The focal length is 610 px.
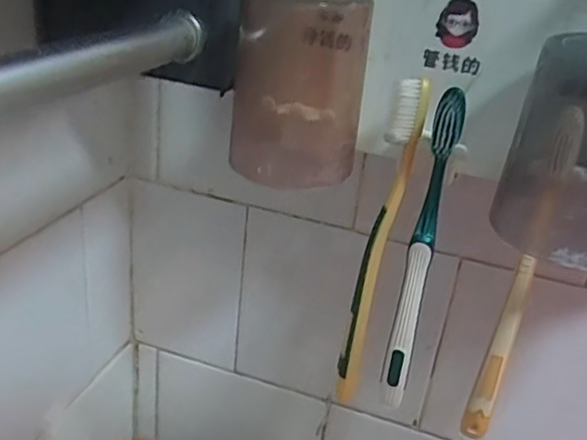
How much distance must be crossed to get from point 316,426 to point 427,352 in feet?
0.418

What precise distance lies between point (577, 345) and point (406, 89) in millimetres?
241

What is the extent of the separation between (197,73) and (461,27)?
0.424ft

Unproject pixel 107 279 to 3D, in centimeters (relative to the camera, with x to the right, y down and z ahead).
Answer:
(-14.3, 4.5, 46.9)

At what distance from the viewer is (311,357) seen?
0.483 m

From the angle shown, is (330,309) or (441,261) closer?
(441,261)

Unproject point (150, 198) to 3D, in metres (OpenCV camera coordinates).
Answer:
(-0.111, -0.017, 0.475)

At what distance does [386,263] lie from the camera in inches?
16.80

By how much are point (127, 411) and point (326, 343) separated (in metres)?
0.209

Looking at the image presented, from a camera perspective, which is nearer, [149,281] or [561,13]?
[561,13]

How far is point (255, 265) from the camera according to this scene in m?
0.465

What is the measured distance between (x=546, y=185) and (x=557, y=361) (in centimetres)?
20.0

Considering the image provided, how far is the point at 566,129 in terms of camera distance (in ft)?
0.827

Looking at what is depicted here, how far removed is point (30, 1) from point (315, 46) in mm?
156

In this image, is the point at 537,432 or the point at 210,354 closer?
the point at 537,432

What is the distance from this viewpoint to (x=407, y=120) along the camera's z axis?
27.3cm

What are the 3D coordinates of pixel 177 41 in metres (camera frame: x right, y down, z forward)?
(-0.053, -0.081, 0.276)

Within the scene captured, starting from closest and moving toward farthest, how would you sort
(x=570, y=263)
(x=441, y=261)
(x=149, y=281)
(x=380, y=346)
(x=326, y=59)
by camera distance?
(x=570, y=263) < (x=326, y=59) < (x=441, y=261) < (x=380, y=346) < (x=149, y=281)

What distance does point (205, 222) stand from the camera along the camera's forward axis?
1.604 ft

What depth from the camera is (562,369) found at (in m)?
0.417

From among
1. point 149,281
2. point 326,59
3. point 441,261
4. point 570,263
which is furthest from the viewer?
point 149,281

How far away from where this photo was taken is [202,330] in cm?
52.2

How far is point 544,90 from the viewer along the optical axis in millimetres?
257
